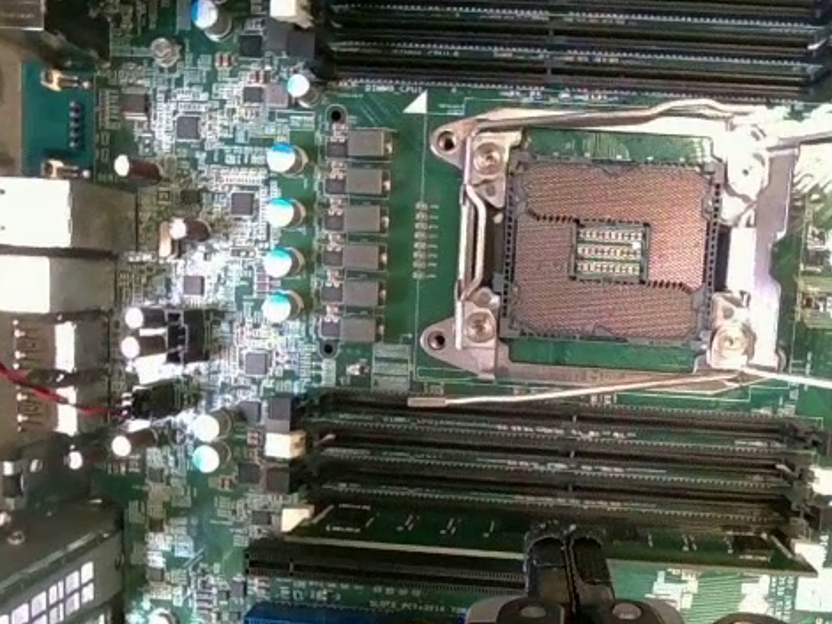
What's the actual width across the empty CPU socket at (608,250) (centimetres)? 6
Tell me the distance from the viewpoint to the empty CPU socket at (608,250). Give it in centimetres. 19
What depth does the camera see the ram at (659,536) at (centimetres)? 19
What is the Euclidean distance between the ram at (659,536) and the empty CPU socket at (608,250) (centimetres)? 8
